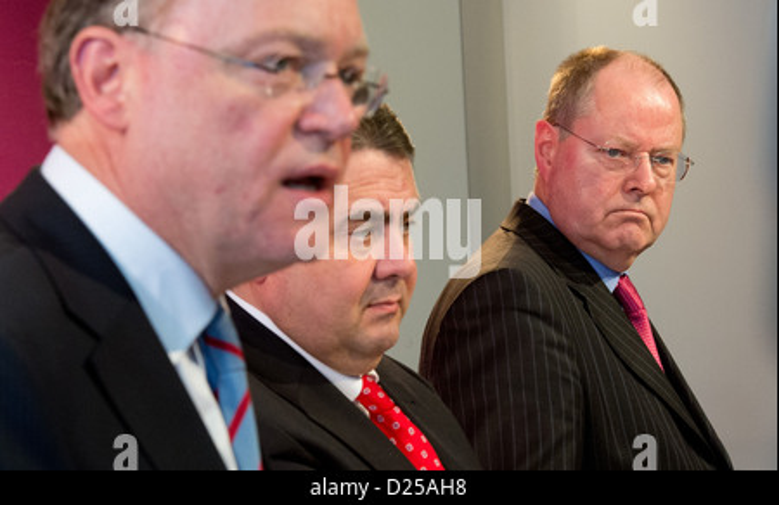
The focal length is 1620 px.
Input: From where this photo was taken, how far away is the eyeglasses at (300, 75)? Roughly is fine.
Output: 1.1 m.
Input: What's the camera depth reading for the man wearing eyeglasses at (577, 293)? Roughly is fine.
Output: 1.7 m.
Input: what is distance between the man wearing eyeglasses at (577, 293) and the eyeglasses at (300, 75)
Roughly is fine.
Output: 0.7 m.
